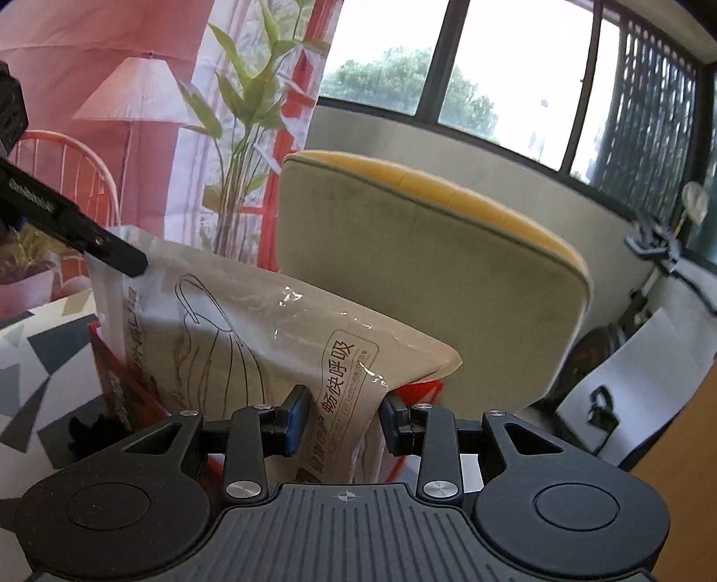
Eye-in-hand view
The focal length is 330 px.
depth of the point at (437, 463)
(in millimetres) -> 65 millimetres
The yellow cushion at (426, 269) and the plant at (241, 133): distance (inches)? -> 22.3 inches
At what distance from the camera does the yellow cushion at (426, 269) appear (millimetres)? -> 334 millimetres
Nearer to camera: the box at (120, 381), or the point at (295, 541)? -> the point at (295, 541)
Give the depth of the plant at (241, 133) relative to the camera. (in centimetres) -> 64.6 centimetres
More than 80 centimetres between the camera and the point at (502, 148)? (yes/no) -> yes
